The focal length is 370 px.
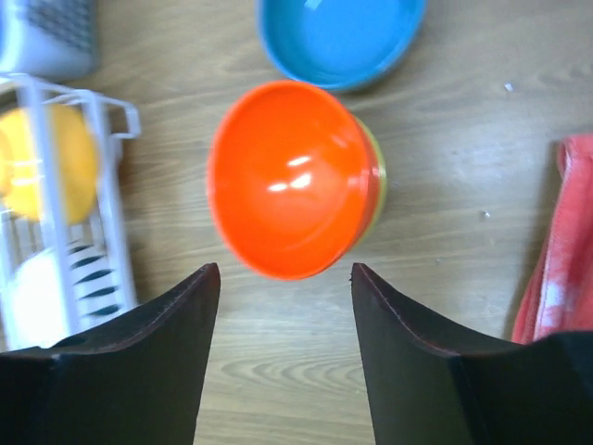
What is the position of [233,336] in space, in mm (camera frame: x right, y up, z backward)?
(-63, -107, -350)

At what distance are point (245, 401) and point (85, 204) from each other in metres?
0.236

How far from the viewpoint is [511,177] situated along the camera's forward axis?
25.5 cm

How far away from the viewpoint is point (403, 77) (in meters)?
0.274

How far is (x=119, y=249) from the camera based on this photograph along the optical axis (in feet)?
1.071

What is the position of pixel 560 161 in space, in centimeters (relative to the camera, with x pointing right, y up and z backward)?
(16.8, 4.0, -23.1)

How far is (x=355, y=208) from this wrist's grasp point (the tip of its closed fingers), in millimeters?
62

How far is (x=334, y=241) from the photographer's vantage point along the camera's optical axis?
0.204 metres

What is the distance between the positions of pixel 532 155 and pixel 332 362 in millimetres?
225

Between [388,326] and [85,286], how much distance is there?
0.297 m

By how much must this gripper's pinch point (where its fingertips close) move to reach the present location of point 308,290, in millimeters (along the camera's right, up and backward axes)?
(14, -38, -169)

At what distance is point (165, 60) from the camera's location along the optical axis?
1.141ft

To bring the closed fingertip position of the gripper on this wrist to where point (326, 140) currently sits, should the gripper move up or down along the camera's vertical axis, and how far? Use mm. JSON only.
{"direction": "up", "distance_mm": 68}

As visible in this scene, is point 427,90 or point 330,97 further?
point 427,90

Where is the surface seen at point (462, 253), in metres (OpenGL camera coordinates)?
(0.122, -0.022, -0.271)

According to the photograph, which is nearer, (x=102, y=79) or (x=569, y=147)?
(x=569, y=147)

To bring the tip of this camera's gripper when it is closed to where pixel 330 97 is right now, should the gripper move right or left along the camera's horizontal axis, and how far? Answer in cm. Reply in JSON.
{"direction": "right", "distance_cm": 2.2}

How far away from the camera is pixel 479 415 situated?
0.162 ft

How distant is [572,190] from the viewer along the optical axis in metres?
0.219

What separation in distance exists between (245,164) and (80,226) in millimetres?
274

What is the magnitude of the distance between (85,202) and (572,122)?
379 mm

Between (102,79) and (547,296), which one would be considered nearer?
(547,296)

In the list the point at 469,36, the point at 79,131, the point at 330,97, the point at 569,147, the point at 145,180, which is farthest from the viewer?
the point at 145,180

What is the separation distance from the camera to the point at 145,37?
0.354 meters

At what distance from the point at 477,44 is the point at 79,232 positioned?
429mm

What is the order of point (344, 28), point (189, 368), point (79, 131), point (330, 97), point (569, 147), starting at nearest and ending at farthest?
point (189, 368) < point (330, 97) < point (569, 147) < point (344, 28) < point (79, 131)

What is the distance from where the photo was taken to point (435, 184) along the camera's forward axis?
27.3 cm
